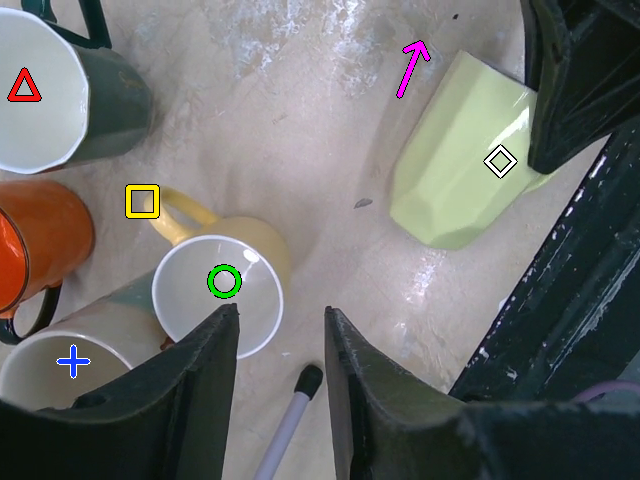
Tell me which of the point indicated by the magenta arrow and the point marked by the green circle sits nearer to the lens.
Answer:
The point indicated by the magenta arrow
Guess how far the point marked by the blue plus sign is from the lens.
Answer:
27.6 cm
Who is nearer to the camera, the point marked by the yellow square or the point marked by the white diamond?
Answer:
The point marked by the white diamond
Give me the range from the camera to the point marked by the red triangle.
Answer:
24.0 cm
